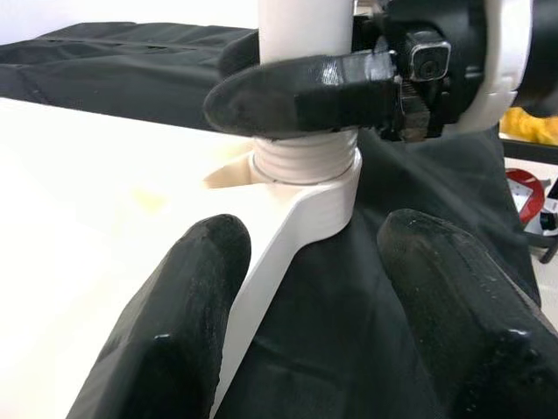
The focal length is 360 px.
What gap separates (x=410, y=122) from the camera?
121mm

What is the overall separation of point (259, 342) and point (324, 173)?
2.75 inches

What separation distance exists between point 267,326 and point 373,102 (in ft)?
0.281

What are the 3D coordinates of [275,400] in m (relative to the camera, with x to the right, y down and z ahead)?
(-0.001, 0.060, 0.113)

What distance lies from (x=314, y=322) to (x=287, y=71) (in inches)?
3.44

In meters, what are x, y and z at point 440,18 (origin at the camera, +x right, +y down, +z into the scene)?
(0.048, -0.057, 0.107)

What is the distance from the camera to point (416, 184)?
19.6 cm

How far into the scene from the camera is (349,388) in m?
0.113

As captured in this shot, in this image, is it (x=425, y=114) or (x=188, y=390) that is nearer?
(x=188, y=390)

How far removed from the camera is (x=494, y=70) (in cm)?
10.7

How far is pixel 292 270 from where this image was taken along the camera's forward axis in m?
0.152

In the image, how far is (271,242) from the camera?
130mm

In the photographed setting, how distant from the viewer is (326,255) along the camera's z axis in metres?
0.157

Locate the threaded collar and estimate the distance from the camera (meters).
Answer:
(306,160), 0.142 meters

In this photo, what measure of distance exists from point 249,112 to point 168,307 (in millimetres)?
72

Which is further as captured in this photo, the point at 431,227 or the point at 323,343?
the point at 323,343

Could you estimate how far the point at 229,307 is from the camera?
8.3cm
